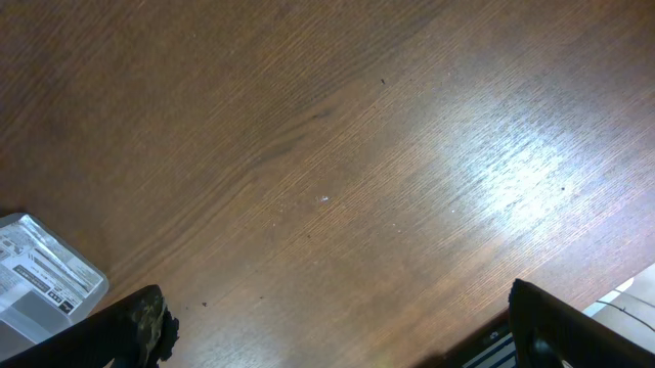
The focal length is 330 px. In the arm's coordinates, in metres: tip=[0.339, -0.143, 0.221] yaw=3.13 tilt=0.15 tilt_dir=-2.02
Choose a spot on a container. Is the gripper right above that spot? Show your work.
Container: pixel (53, 285)
Where the gripper would land: (310, 150)
Offset right in the picture ≈ -0.220 m
Offset up in the picture ≈ -0.105 m
Picture right, in the arm's axes = (cos(yaw), sin(yaw)) = (cos(3.13), sin(3.13)) = (-1.000, 0.012)
Picture up, in the arm's axes = (-sin(yaw), cos(yaw)) = (-0.012, -1.000)
Move = offset right × picture right + offset up × picture up = -0.220 × (-1.000, 0.012) + (-0.105) × (-0.012, -1.000) = (0.221, 0.102) m
New position = tip + move = (0.339, -0.143) + (0.221, 0.102) = (0.560, -0.041) m
Distance to move = √(0.221² + 0.102²) = 0.243 m
Lined up (within 0.02 m)? 0.243 ≥ 0.02, so no
